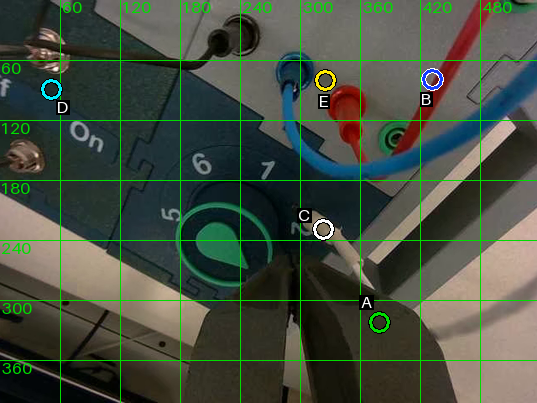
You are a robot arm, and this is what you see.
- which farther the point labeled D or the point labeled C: The point labeled D.
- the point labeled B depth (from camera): 124 millimetres.
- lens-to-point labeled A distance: 79 millimetres.
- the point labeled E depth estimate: 131 millimetres.
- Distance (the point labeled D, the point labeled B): 152 millimetres.
